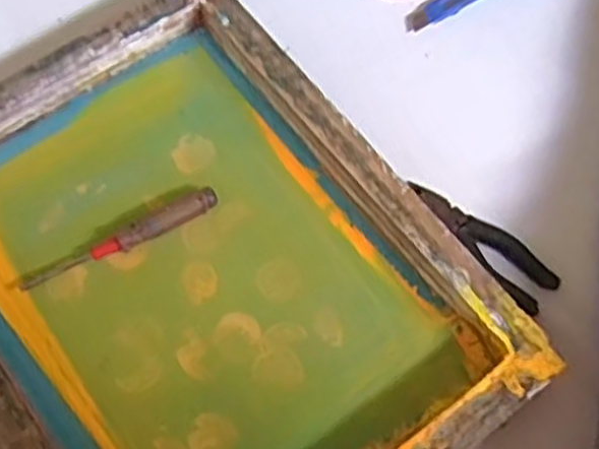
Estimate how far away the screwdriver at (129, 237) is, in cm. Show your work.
Opposite edges: (21, 290), (215, 193)
Physical size parallel to the image plane ≈ 17.9 cm
Apparent size = √((215 - 21)² + (290 - 193)²) = 217 px
Focal length ≈ 770 px
Depth = focal length · physical size / apparent size = 770 · 17.9 / 217 = 63.5 cm
